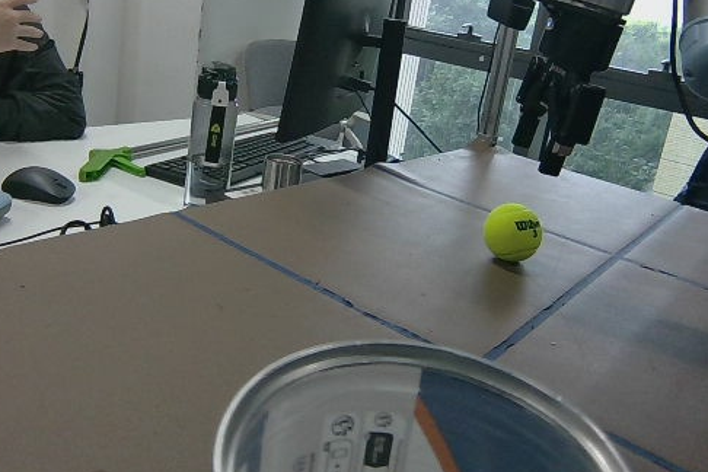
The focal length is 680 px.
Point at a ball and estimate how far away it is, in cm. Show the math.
Location: (512, 226)
Endpoints: (492, 211), (534, 253)
Apparent size = √((534 − 492)² + (253 − 211)²) = 59 px
Real size ≈ 6.7 cm
Distance from the camera = focal length × real size ÷ apparent size = 680 × 6.7 ÷ 59 = 77.2 cm
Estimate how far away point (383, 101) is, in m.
1.232
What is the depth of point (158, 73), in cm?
249.0
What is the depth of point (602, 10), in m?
0.650
